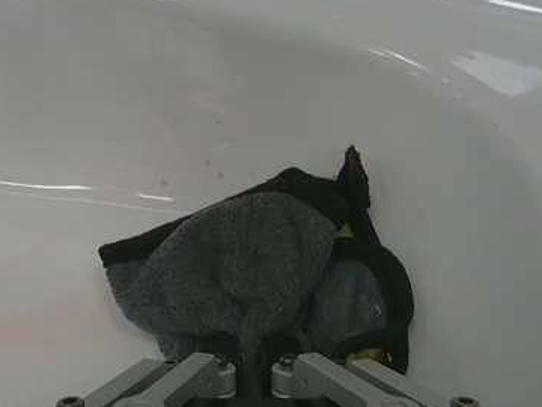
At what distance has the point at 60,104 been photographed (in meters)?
0.278

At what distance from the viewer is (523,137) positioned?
233 millimetres

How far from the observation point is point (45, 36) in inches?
10.21

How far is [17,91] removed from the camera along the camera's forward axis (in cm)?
27.4

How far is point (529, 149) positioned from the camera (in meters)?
0.230

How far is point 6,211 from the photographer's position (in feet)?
0.972

